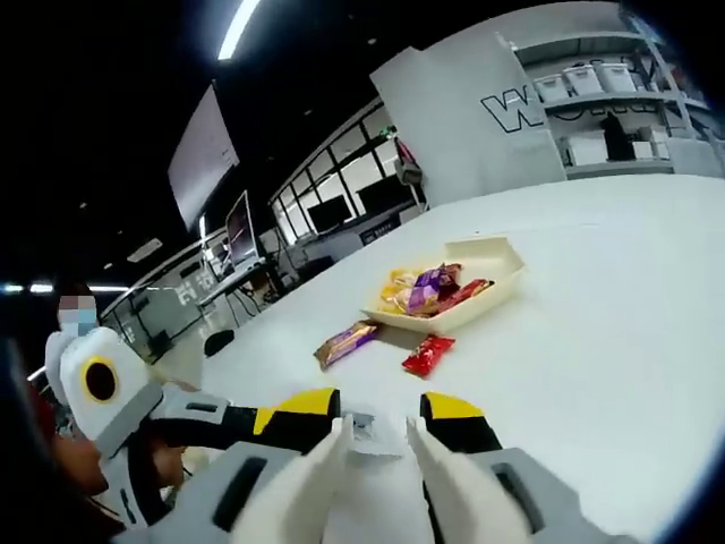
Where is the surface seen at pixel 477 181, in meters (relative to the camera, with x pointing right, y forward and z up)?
(1.103, 2.280, 1.126)

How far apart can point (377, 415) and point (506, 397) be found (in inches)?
3.84

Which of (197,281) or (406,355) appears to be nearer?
(406,355)

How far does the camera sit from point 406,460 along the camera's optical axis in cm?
12.0

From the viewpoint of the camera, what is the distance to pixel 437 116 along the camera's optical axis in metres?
2.11

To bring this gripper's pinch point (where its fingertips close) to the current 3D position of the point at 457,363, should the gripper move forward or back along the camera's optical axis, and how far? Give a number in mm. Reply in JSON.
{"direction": "forward", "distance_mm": 57}

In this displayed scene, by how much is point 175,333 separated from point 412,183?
6275 mm

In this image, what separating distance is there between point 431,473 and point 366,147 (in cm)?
425.9

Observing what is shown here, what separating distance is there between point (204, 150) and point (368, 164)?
358.8 centimetres

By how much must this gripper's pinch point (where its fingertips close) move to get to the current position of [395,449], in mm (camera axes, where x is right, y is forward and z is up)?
(1, 3, -54)

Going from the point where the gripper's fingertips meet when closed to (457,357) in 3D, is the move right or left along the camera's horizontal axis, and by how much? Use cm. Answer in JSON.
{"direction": "right", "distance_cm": 5.8}

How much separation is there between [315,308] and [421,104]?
9.003ft

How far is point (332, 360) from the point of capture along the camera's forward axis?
0.846 ft

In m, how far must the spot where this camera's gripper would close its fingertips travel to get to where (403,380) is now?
0.07

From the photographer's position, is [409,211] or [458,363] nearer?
[458,363]

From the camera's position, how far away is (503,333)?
189mm

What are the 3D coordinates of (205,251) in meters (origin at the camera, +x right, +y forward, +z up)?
(-4.399, 4.965, 0.869)

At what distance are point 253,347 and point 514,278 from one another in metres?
0.45

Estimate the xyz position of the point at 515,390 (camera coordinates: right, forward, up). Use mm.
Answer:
(95, 132, -72)

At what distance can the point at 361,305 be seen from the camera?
388mm

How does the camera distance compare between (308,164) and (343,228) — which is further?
(308,164)

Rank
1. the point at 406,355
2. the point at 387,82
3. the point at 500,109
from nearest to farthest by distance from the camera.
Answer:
the point at 406,355
the point at 500,109
the point at 387,82

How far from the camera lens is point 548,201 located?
1.664 ft

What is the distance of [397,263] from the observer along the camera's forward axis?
521 mm

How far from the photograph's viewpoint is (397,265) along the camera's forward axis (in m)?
0.51

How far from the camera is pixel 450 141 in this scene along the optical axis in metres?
2.20

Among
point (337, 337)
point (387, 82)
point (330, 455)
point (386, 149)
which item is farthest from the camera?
point (386, 149)
